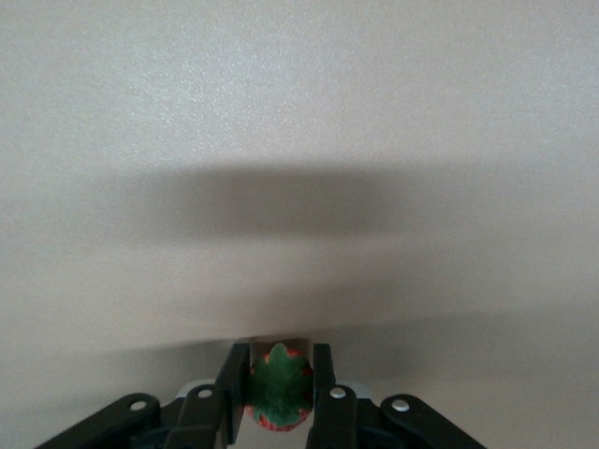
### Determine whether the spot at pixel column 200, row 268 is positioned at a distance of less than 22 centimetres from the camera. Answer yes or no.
yes

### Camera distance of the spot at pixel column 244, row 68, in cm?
About 13.7 centimetres.

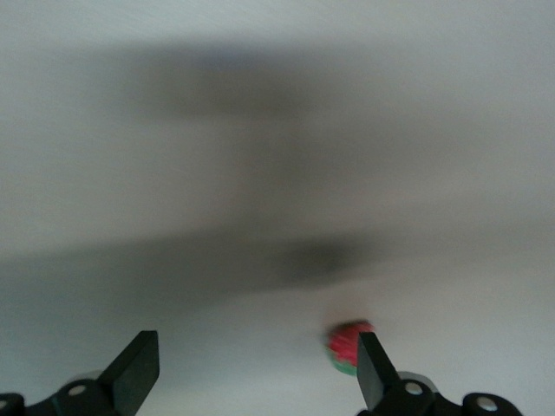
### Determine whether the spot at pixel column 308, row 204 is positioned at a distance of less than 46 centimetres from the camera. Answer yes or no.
yes

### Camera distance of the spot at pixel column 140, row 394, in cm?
About 13.1 centimetres.

